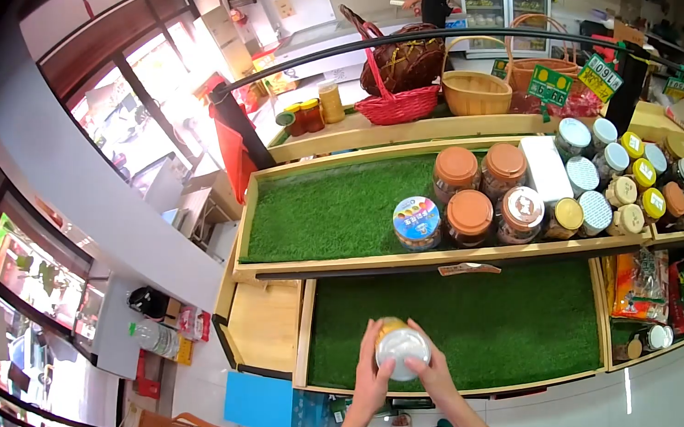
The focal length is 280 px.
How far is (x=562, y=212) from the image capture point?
1.514ft

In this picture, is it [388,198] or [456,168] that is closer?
[456,168]

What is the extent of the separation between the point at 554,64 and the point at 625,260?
0.81m

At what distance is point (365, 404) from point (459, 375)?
57.8 cm

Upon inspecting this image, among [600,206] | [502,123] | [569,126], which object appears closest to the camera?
[600,206]

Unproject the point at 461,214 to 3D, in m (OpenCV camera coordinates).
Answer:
(0.242, -0.002, 0.544)

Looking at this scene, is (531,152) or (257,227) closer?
(531,152)

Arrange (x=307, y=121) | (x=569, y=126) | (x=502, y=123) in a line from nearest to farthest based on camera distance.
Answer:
(x=569, y=126), (x=502, y=123), (x=307, y=121)

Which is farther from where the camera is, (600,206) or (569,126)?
(569,126)

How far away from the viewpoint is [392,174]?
783mm

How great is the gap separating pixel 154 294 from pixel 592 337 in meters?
2.58

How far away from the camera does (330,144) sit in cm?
89.9

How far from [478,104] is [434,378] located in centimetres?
74.0

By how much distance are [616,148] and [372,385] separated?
749 millimetres

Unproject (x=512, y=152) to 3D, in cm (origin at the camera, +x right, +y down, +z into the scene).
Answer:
(38.1, -15.1, 55.0)

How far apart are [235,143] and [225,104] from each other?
0.12 metres

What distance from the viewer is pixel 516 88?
753 mm

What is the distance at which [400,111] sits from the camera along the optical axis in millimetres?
779

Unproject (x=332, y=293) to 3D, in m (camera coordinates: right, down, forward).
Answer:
(-0.041, 0.309, 1.074)

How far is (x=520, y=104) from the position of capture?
0.76m

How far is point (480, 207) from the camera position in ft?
1.75

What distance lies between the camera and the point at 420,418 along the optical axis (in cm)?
120.4

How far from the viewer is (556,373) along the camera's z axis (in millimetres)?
650
